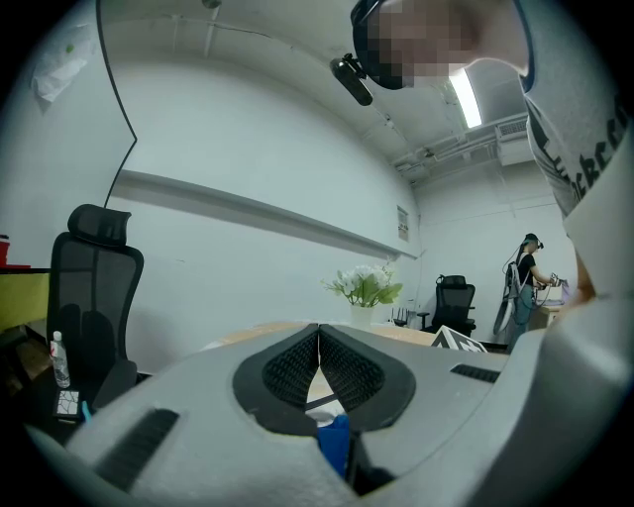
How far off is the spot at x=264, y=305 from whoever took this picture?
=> About 43.7 inches from the camera.
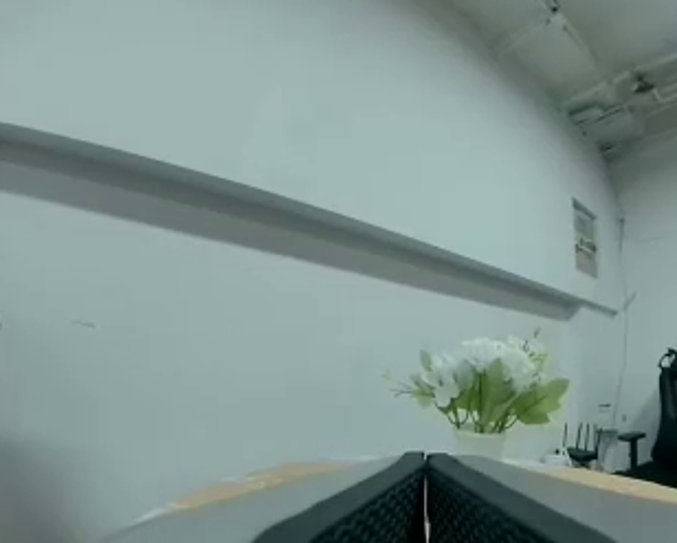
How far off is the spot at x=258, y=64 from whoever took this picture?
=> About 44.9 inches from the camera.
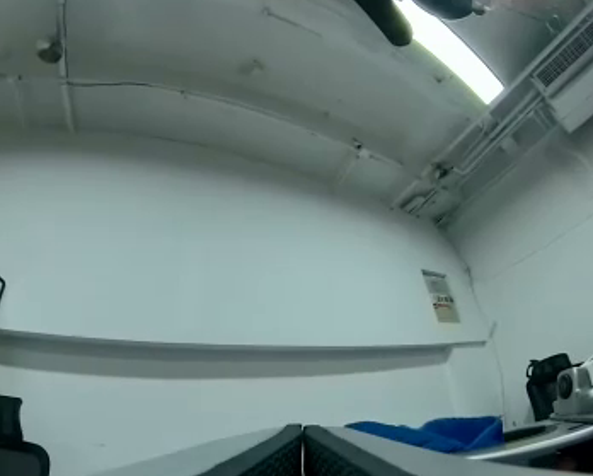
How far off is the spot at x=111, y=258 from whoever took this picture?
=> About 48.9 inches from the camera.
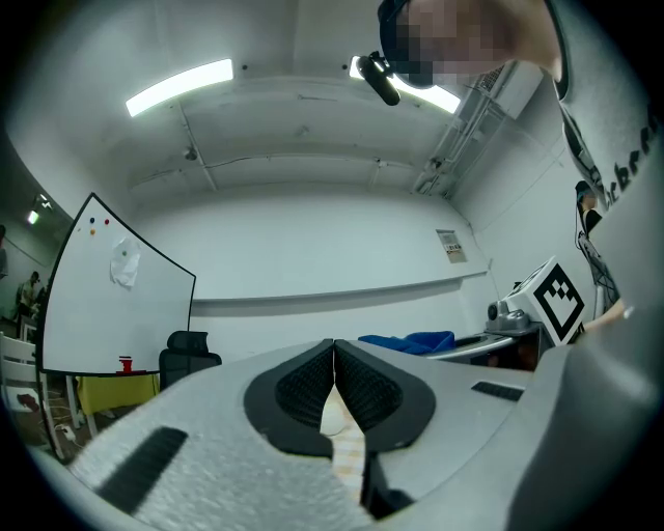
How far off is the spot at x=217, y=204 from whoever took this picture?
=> About 69.4 inches from the camera.
